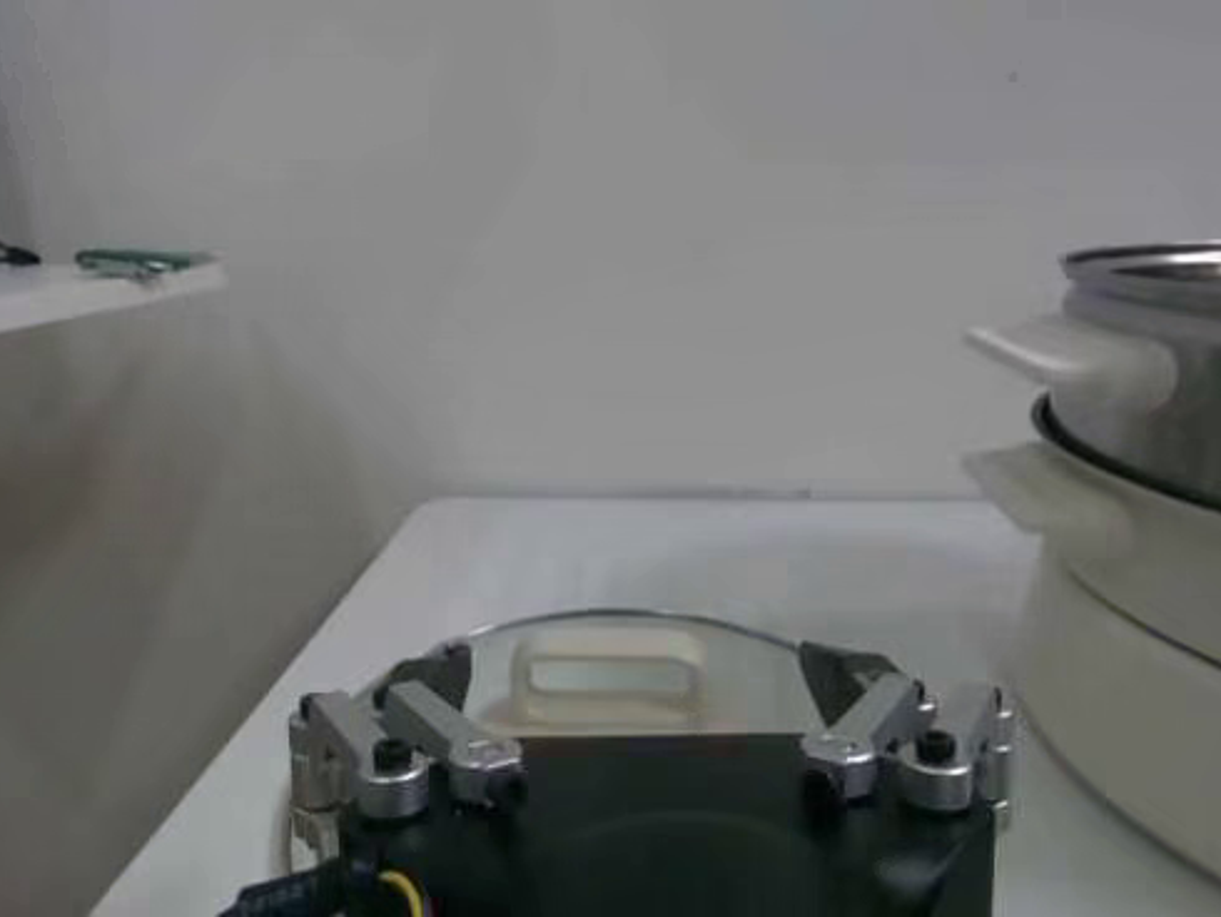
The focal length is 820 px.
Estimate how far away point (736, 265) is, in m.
0.641
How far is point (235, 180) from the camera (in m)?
0.660
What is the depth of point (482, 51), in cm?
61.3
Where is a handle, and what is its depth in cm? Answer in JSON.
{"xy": [1100, 367], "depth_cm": 29.4}
